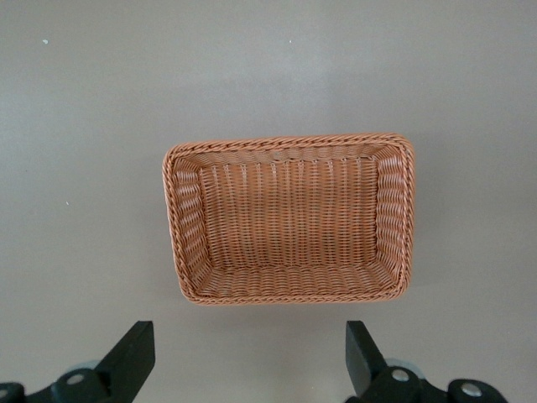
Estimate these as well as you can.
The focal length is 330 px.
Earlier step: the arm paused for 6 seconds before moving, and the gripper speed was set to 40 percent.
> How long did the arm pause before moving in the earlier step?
It paused for 6 seconds.
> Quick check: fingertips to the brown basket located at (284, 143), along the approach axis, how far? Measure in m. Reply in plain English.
0.28 m along the approach axis.
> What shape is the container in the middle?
It is a rectangle with rounded corners.
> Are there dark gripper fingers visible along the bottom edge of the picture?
Yes, two black gripper fingers reach in from the bottom corners.
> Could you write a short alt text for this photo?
An empty woven basket on a plain grey surface, seen from above with two black gripper fingers at the bottom.
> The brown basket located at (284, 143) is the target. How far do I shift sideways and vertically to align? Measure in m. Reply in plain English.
Move 0.03 m right and 0.12 m up.
